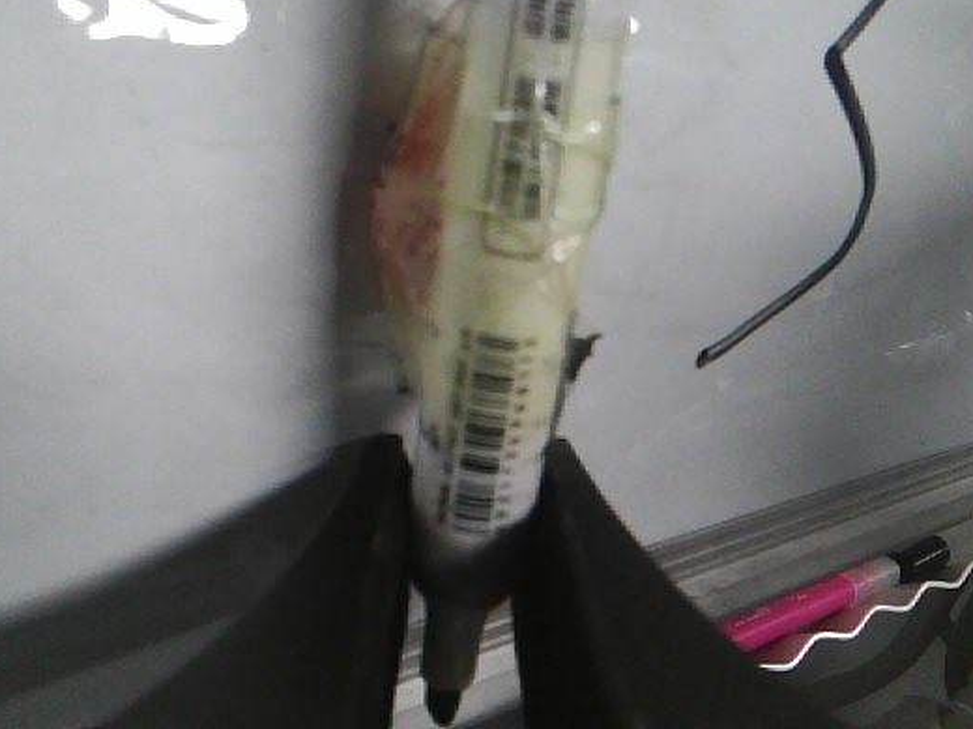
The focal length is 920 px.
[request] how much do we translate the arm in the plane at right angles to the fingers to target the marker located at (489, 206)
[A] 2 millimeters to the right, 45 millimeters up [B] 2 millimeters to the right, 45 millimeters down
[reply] A
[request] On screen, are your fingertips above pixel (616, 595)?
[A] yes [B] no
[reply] A
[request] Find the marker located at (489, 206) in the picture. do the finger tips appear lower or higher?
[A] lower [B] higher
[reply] A
